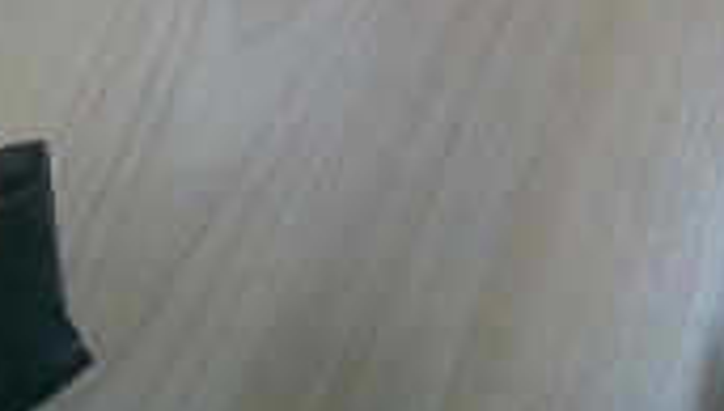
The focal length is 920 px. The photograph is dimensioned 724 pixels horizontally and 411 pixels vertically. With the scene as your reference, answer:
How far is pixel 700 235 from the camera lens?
126mm

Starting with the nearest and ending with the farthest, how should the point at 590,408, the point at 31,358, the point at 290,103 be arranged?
the point at 31,358 → the point at 590,408 → the point at 290,103

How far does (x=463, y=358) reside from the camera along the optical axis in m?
0.124

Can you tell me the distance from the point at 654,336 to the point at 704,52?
0.045 metres

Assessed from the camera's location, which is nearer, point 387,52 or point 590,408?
point 590,408

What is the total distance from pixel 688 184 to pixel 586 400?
0.034 m

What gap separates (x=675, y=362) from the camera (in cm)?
12.0

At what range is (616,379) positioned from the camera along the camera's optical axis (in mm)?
121

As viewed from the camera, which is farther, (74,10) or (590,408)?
(74,10)

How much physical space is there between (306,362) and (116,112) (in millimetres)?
50

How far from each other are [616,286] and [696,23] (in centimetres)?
4.4

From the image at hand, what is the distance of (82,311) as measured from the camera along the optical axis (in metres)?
0.132

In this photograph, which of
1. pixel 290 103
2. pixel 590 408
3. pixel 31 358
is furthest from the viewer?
pixel 290 103

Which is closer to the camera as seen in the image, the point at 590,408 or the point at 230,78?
the point at 590,408

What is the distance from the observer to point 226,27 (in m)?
0.147

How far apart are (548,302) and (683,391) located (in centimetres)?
2.1

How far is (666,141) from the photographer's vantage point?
0.131 meters

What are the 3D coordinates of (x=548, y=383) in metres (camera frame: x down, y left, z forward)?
(0.023, -0.025, 0.121)

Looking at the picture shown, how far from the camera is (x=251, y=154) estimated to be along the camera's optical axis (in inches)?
5.43

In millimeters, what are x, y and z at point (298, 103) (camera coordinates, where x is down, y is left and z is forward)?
(-16, 10, 140)

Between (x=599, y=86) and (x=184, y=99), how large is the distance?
63 millimetres

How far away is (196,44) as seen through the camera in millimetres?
146

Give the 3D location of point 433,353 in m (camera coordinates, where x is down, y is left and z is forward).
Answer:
(0.020, -0.010, 0.124)
